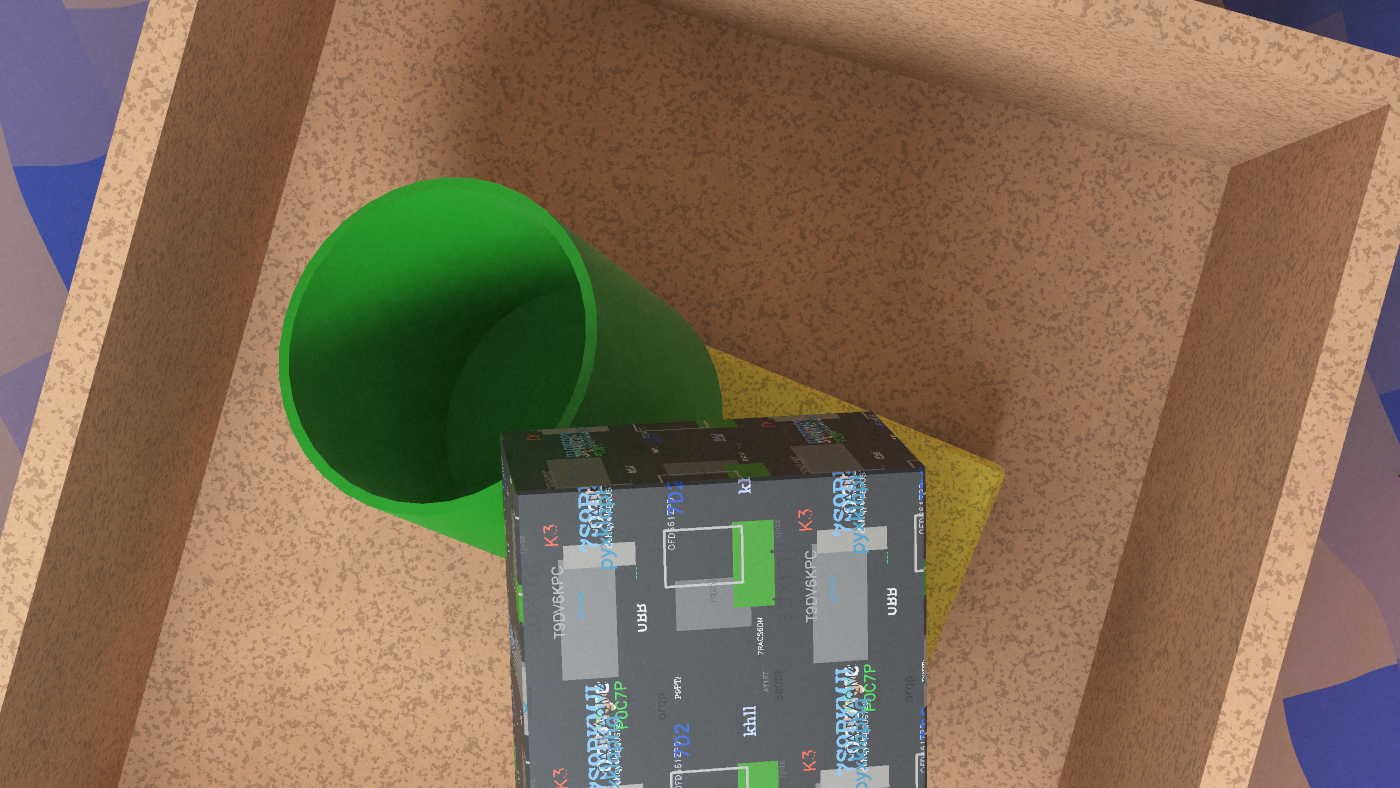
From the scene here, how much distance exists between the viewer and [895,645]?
0.55 metres

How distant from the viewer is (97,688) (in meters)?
0.66

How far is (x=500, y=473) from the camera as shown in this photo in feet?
2.30

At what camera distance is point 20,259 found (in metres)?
0.73

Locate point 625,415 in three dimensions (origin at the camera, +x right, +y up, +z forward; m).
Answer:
(-0.019, -0.006, 0.614)

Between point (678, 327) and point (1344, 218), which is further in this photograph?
point (678, 327)

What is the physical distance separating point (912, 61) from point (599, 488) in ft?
0.73

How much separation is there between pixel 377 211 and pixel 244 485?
0.470 ft

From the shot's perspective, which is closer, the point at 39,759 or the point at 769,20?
the point at 39,759

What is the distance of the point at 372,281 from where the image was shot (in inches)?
25.38

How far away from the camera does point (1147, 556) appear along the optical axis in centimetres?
69.1

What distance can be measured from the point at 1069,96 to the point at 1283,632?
7.38 inches

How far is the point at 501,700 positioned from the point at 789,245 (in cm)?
16.5

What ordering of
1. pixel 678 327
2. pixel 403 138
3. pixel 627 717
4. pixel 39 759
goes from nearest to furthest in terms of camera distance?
pixel 627 717 < pixel 39 759 < pixel 678 327 < pixel 403 138

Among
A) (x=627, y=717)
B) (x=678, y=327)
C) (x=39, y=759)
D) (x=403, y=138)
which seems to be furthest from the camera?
(x=403, y=138)

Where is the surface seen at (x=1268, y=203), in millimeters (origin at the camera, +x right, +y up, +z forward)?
(159, 53, 661)

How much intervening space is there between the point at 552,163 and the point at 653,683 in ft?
0.77

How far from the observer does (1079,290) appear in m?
0.73

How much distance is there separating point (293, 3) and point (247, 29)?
1.96 inches

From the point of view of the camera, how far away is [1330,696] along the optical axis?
73.1 centimetres

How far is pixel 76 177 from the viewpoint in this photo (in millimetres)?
729

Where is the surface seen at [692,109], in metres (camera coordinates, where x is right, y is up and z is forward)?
(-0.002, 0.087, 0.726)

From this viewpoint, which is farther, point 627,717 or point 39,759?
point 39,759
